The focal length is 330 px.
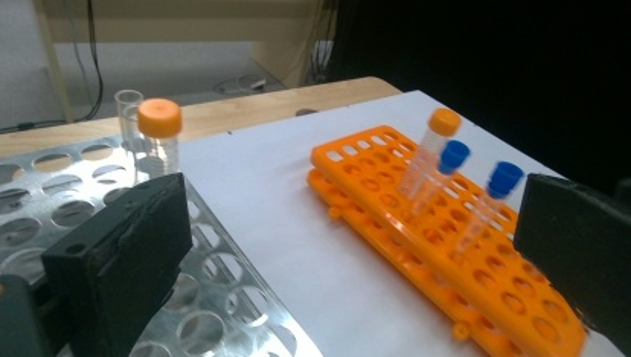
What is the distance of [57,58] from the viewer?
135.1cm

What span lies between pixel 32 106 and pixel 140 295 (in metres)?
1.810

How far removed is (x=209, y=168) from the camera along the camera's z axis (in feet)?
1.089

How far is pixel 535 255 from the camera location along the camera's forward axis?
0.085 m

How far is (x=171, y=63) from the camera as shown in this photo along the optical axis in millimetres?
1974

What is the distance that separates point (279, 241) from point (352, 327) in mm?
90

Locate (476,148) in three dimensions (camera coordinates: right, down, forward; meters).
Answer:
(0.240, -0.045, 0.492)

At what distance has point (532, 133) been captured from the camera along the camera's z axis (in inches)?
40.19

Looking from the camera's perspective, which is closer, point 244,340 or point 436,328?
point 244,340

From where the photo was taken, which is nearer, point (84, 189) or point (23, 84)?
point (84, 189)

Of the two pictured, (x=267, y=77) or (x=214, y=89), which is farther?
(x=267, y=77)

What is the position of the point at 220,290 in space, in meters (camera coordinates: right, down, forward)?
(-0.046, 0.054, 0.159)

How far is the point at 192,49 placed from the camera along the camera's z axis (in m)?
2.187

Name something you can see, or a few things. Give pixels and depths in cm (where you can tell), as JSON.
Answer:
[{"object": "orange rack", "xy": [447, 247], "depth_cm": 25.1}, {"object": "orange-capped tube", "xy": [159, 136], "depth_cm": 16.6}, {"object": "clear uncapped tube", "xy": [127, 110]}]

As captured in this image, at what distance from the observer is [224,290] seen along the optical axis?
16.0cm

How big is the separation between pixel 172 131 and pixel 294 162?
20.8cm

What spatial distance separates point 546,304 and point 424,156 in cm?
13.5

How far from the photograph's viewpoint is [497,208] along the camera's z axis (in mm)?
207
